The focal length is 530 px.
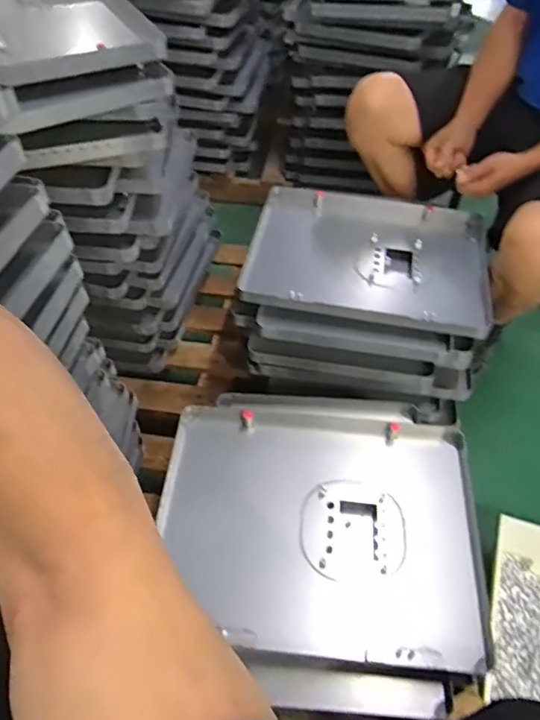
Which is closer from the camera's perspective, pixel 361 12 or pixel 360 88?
pixel 360 88

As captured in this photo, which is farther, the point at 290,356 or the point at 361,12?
the point at 361,12

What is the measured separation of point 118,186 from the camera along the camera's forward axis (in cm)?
90.7

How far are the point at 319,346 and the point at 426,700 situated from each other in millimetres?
550

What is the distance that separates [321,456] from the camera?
84.6 centimetres

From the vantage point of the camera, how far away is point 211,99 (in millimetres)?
1528

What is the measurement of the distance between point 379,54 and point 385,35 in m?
0.048

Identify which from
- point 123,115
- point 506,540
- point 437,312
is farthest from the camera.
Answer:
point 506,540

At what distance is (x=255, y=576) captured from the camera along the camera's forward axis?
0.756 m

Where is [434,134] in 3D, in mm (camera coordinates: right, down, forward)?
(348, -478, 1120)

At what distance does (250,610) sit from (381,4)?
141.3 centimetres

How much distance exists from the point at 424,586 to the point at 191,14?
1432 mm

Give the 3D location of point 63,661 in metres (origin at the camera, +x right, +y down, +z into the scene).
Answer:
(-0.070, 0.103, 0.180)

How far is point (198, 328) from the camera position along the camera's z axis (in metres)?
1.294

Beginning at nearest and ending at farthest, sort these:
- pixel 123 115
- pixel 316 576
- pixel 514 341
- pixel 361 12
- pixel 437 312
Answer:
pixel 316 576, pixel 123 115, pixel 437 312, pixel 361 12, pixel 514 341

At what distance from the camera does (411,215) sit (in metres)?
1.169

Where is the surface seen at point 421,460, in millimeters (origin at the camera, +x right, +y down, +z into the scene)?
(239, 159, 839)

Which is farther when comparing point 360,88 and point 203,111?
point 203,111

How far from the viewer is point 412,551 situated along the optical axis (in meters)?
0.741

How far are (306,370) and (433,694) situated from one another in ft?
1.783

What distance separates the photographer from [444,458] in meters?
0.843

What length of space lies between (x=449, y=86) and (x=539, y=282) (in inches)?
19.63

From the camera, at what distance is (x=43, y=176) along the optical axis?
810mm
